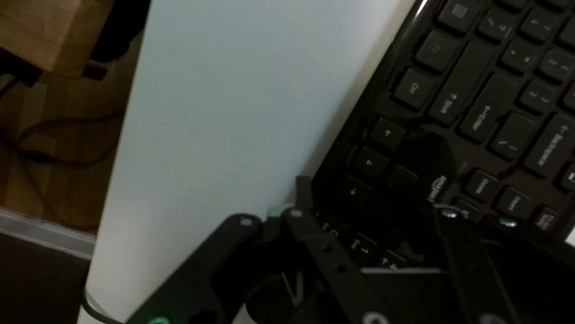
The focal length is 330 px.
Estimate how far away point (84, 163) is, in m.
1.052
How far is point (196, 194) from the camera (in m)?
0.218
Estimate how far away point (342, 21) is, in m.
0.203
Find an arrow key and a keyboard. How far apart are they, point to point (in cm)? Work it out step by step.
Arrow key: pixel (354, 189), depth ≈ 19.1 cm
Keyboard: pixel (472, 79), depth ≈ 18.1 cm
Offset across the image ≈ 8.8 cm
Depth offset = 19.1 - 18.1 = 1.0 cm
Straight-line distance = sqrt(offset across the image^2 + depth offset^2) = sqrt(8.8^2 + 1.0^2) = 8.9 cm
